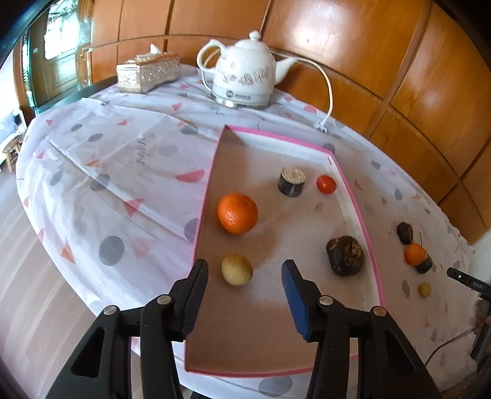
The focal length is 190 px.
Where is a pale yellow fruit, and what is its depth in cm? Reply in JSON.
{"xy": [236, 270], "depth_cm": 14.2}
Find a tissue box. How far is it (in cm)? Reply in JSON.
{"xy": [147, 71], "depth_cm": 34.3}
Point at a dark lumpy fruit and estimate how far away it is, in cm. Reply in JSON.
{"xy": [345, 255], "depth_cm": 17.3}
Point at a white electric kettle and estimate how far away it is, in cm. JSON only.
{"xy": [245, 73], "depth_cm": 32.1}
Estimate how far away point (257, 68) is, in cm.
31.5
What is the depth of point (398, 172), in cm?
39.4
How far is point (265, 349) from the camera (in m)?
0.128
